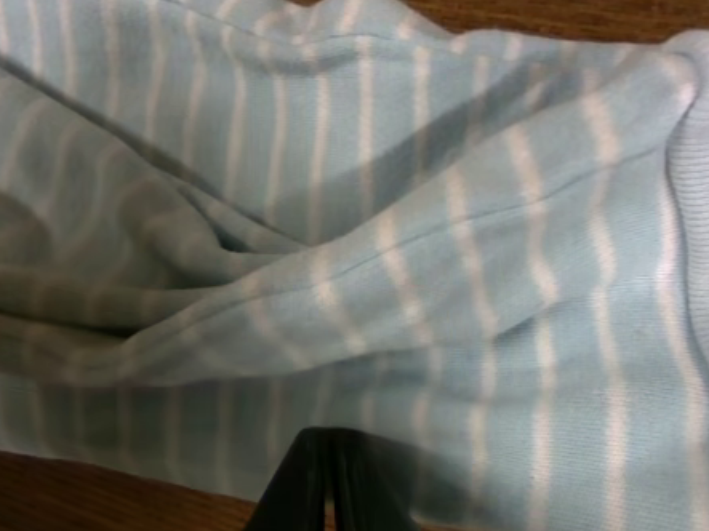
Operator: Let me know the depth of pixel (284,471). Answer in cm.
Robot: 7.4 cm
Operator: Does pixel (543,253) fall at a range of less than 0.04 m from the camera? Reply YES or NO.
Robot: NO
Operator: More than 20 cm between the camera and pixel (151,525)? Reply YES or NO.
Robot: NO
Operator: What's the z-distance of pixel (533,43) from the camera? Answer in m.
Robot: 0.091 m
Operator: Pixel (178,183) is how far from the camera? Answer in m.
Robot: 0.105 m
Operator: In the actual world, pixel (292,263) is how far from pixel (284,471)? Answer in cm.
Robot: 3.5 cm
